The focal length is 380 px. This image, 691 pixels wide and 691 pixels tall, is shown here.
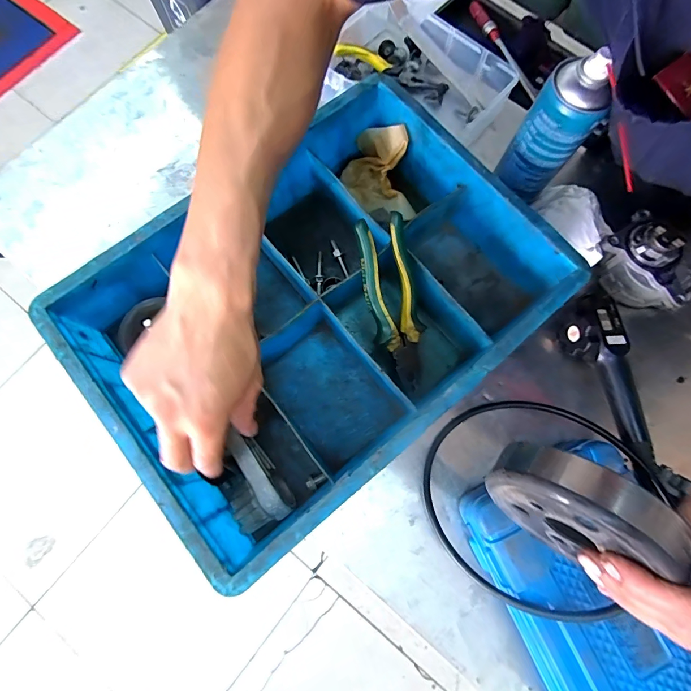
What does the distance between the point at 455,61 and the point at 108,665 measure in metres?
1.626

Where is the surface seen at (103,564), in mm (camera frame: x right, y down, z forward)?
(-712, 642, 1115)

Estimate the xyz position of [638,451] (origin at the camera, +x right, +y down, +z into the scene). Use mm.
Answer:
(284, 103, 367)

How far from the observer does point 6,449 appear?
1.193 m

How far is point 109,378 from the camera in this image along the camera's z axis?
356 millimetres

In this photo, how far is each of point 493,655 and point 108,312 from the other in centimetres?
52.1

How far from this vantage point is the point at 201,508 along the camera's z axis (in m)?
0.332

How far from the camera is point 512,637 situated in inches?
14.54

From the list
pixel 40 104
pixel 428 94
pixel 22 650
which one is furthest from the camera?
pixel 40 104

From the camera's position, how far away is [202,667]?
1063mm

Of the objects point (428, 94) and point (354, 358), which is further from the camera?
point (428, 94)

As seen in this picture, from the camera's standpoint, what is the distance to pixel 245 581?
0.291 m

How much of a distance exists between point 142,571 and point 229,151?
1.284m

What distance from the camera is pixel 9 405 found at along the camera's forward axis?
1.218 m

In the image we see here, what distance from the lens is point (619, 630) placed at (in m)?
0.317

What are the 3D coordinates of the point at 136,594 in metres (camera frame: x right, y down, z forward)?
(-0.610, 0.726, 1.108)

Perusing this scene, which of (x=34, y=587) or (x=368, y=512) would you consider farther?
(x=34, y=587)

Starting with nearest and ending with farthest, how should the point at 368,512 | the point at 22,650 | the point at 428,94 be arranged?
1. the point at 368,512
2. the point at 428,94
3. the point at 22,650

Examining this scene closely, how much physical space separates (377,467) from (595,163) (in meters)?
0.503

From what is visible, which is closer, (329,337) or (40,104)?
(329,337)

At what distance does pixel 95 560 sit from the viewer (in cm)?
111.3

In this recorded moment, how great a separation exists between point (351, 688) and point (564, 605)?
41.55 inches

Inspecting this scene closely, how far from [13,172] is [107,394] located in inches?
14.65
